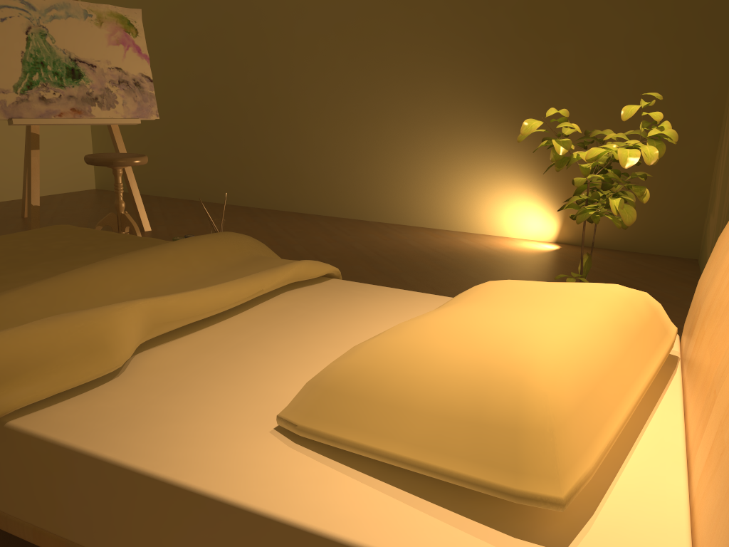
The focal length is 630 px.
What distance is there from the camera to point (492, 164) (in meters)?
4.44

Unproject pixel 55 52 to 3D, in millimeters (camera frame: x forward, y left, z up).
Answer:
(3776, 1846, 1322)

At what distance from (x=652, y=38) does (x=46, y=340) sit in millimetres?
3924

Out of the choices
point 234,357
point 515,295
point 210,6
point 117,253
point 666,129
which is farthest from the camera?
point 210,6

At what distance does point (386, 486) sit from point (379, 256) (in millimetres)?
2972

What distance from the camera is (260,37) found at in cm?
498

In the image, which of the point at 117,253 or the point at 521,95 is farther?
the point at 521,95

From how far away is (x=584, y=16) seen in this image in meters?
3.98

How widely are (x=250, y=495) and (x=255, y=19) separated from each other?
4.75m

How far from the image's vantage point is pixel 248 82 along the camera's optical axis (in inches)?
201

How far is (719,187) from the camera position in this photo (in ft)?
11.1

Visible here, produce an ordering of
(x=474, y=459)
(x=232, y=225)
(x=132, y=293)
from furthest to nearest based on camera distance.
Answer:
(x=232, y=225) > (x=132, y=293) > (x=474, y=459)

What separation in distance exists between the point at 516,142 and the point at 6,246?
10.8 feet

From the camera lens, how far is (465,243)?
13.9ft

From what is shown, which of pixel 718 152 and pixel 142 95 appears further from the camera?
pixel 142 95

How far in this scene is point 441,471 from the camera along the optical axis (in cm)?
84

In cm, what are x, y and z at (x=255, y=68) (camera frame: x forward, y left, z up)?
(505, 87, 164)

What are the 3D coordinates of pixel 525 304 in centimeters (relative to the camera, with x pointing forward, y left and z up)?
(114, -29, -6)

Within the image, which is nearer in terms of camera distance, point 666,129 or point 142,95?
point 666,129

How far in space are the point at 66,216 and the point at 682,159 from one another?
14.1ft

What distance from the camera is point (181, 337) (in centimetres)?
140

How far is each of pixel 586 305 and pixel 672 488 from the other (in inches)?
13.6

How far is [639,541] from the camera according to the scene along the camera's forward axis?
0.79m
